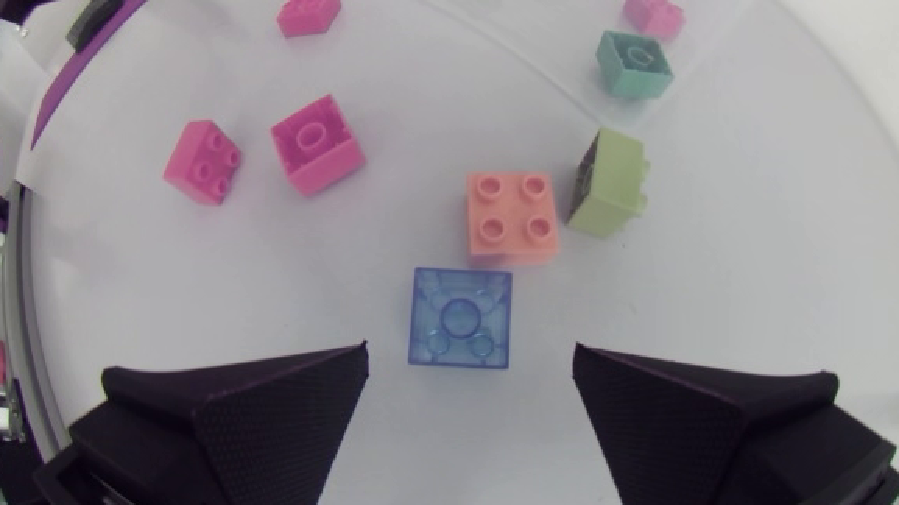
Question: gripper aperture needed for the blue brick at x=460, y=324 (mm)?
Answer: Around 31 millimetres, I'd say.

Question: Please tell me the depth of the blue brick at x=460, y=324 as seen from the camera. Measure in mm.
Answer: 111 millimetres from the camera.

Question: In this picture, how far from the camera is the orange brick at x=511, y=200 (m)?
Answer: Looks like 0.124 metres.

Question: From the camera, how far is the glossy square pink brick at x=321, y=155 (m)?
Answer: The depth is 0.123 metres.

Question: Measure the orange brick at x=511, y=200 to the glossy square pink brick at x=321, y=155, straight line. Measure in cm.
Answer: ~7.5 centimetres

